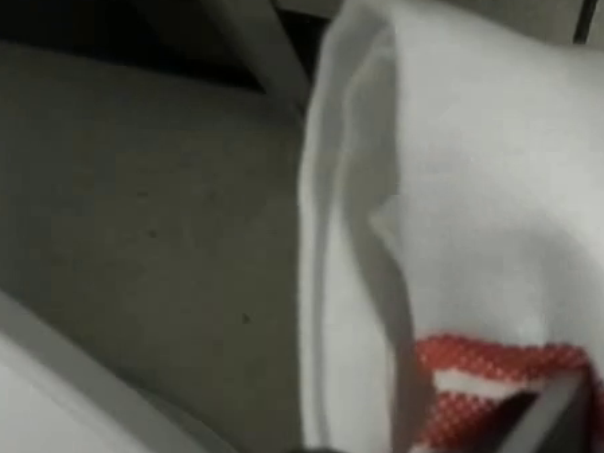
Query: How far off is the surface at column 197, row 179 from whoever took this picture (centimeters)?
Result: About 92.0 cm
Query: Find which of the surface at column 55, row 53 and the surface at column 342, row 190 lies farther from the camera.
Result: The surface at column 55, row 53
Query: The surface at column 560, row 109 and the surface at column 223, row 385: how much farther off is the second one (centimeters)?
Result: About 75.8 cm
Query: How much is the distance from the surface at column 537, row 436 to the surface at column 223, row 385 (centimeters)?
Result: About 79.4 cm
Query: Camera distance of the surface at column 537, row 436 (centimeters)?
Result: About 13.1 cm
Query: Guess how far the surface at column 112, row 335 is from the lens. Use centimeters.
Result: About 92.0 cm
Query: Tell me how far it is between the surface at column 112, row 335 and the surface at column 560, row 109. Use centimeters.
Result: About 80.5 cm
